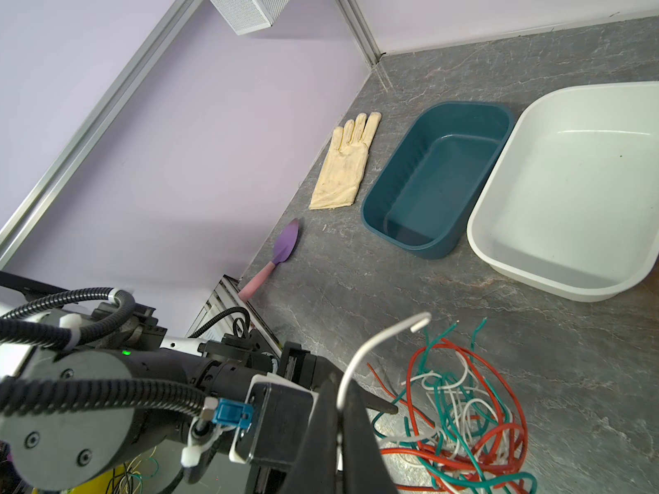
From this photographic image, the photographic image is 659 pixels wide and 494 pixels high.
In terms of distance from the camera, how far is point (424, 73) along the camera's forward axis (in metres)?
0.61

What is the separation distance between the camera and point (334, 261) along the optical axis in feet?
1.80

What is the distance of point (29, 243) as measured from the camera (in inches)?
20.07

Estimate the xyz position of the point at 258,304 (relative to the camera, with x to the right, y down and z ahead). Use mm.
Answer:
(-157, 118, 634)

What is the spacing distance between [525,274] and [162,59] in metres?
0.68

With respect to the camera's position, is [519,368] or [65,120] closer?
[519,368]

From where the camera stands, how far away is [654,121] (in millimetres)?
301

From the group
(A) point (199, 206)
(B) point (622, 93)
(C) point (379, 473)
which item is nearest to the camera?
(C) point (379, 473)

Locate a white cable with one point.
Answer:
(370, 346)

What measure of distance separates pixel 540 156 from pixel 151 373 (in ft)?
1.64

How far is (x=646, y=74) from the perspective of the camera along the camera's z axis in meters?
0.35

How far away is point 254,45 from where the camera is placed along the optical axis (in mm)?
609

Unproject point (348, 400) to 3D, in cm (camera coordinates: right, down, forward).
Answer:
(0.6, 4.2, 8.3)

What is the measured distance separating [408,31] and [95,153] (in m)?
0.73

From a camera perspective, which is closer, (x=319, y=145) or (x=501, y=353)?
(x=501, y=353)

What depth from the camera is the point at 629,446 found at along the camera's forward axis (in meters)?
0.25

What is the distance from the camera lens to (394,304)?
1.428 ft

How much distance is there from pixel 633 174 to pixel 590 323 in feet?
0.58
